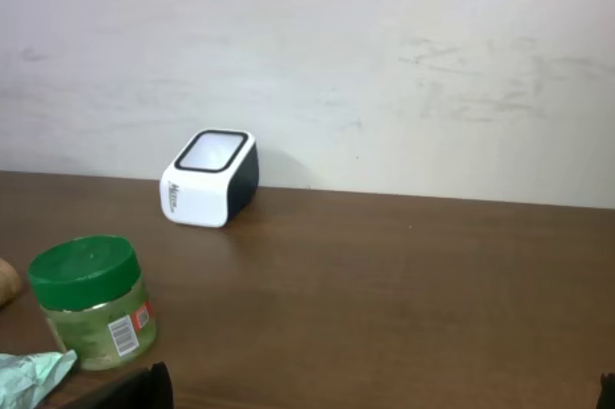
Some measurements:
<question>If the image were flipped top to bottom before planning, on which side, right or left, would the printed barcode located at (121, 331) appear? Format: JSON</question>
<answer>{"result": "left"}</answer>
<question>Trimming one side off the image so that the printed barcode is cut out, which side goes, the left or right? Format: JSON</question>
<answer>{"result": "left"}</answer>
